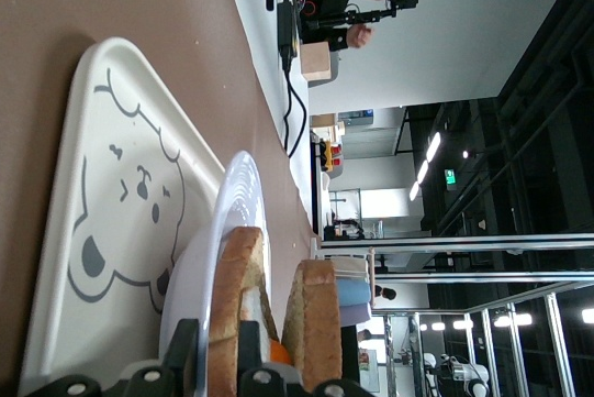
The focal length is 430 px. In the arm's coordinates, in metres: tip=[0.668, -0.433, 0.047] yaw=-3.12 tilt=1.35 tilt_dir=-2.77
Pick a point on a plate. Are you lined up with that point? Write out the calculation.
Plate: at (238, 203)
Spot straight below the gripper: (104, 357)
Error right in the picture: about 0.070 m
Error up in the picture: about 0.078 m
Picture right, in the arm's axes = (cos(yaw), sin(yaw)) = (cos(-3.12), sin(-3.12)) = (-1.000, -0.022)
Picture up, in the arm's axes = (-sin(yaw), cos(yaw)) = (0.022, -1.000)
Move = error right * picture right + error up * picture up = 0.070 * (-1.000, -0.022) + 0.078 * (0.022, -1.000) = (-0.068, -0.080) m
Target = tip + move = (0.668, -0.433) + (-0.068, -0.080) = (0.600, -0.513) m
Length of the move = sqrt((-0.068)^2 + (-0.080)^2) = 0.105 m
Lined up (within 0.02 m)? 0.105 >= 0.02, so no
